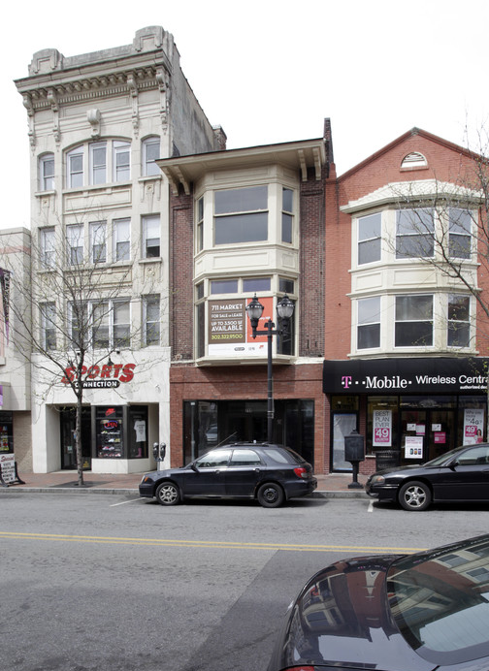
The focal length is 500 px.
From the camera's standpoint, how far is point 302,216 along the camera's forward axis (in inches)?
660

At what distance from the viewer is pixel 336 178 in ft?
54.1

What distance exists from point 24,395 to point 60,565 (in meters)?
13.6

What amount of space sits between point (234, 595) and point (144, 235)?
15.1 meters

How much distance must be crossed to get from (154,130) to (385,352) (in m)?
11.5

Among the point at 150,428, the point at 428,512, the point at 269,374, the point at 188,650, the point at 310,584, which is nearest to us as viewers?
the point at 310,584

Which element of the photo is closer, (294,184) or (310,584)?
(310,584)

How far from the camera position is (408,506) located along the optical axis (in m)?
9.94

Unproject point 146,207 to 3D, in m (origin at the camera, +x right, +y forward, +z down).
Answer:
(-3.57, 18.25, -4.68)

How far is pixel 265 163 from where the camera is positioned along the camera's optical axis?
1648cm

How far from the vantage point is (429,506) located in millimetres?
10394

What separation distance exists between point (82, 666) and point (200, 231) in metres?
15.1

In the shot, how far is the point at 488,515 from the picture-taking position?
940 cm

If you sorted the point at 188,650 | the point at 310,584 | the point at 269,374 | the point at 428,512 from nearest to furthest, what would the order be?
the point at 310,584 < the point at 188,650 < the point at 428,512 < the point at 269,374

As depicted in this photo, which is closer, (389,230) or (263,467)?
(263,467)

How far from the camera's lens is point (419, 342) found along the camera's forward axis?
15.2 m

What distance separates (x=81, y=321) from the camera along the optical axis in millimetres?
14953

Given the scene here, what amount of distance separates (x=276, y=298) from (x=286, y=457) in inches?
250

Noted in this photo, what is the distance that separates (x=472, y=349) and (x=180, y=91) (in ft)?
47.1

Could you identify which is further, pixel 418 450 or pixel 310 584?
pixel 418 450

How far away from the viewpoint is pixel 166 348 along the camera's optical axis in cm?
1765

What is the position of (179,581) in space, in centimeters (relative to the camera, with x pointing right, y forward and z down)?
(-74, 570, 283)

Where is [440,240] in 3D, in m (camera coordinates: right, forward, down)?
(5.68, 14.35, -2.73)
